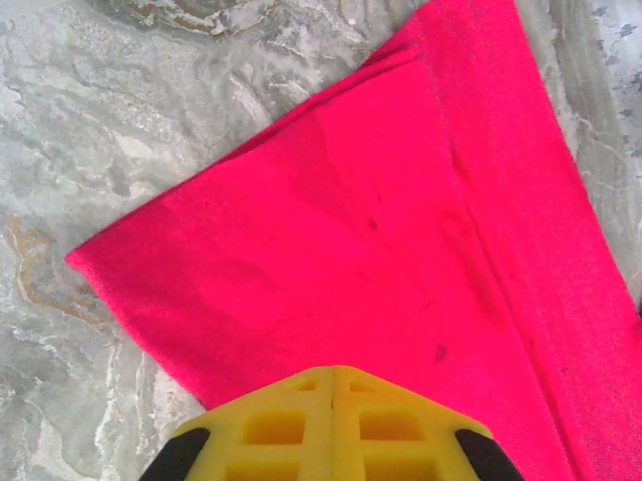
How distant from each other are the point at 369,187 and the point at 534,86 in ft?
0.658

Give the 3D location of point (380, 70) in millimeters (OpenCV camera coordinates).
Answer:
(35, -108, 248)

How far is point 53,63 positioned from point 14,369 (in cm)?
13.0

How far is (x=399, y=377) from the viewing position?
26.9 cm

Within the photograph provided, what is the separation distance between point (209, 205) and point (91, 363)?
0.090m

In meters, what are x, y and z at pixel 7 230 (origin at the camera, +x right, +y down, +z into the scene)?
(-0.130, -0.004, 0.159)

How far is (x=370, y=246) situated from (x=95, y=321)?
0.516 feet

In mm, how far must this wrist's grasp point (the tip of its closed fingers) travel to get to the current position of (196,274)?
124

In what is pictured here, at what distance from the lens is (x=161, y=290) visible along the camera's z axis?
18.8 cm

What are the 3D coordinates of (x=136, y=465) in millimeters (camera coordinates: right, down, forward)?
(-91, 108, 186)

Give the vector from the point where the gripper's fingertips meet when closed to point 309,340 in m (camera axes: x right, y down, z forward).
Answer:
(-0.011, 0.023, 0.138)

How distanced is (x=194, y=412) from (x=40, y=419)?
6.5cm

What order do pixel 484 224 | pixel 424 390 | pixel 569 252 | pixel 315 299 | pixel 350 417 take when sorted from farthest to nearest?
pixel 569 252
pixel 484 224
pixel 424 390
pixel 315 299
pixel 350 417

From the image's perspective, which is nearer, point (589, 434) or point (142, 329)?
point (142, 329)

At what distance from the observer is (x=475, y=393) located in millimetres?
309

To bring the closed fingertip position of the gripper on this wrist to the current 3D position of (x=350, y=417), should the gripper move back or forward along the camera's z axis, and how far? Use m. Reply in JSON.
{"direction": "back", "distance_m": 0.026}

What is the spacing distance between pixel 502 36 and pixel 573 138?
13.6cm

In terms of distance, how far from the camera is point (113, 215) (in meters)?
0.179

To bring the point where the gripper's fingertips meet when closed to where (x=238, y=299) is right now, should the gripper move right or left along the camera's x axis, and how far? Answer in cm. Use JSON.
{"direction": "left", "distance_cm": 4.8}

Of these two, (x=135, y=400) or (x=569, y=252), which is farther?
(x=569, y=252)

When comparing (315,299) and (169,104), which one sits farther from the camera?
(315,299)

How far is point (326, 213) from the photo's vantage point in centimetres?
23.5

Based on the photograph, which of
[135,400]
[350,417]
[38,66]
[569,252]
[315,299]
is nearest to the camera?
[350,417]

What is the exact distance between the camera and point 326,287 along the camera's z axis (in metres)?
0.237

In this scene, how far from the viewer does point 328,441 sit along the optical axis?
60mm

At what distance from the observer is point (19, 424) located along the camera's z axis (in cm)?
16.3

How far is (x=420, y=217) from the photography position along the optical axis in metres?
0.274
